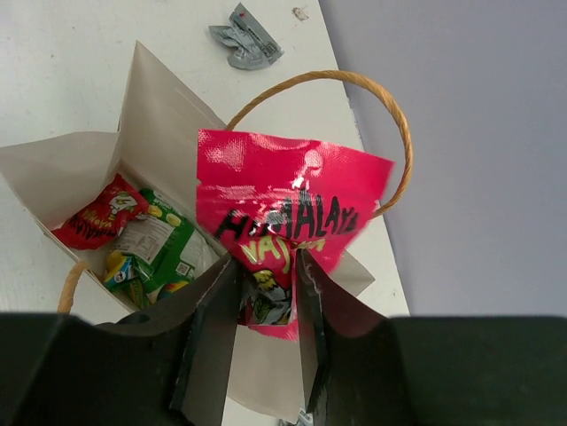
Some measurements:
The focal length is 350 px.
the spot at <514, 306> depth (from camera): 46 centimetres
the spot at <17, 253> depth (from camera): 36 centimetres
line length the spot at <154, 191> to the crinkly pink foil packet @ <288, 209>: 32 centimetres
the crinkly pink foil packet @ <288, 209> camera range: 13 centimetres
